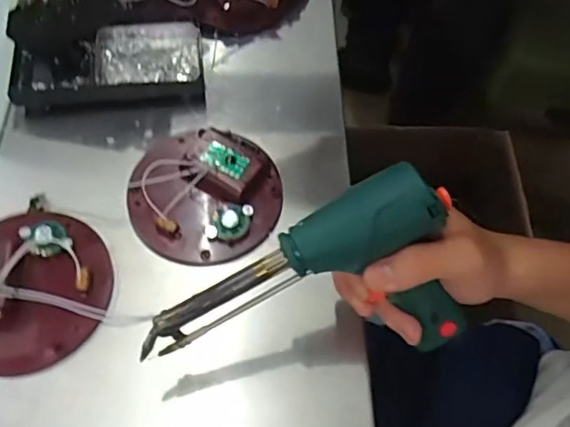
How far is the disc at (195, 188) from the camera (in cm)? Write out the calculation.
Edges: (125, 196), (283, 196)
True size ≈ 12.4 cm
Apparent size = 283 - 125 = 158 px
Focal length ≈ 560 px
Distance = focal length * true size / apparent size = 560 * 12.4 / 158 = 43.9 cm
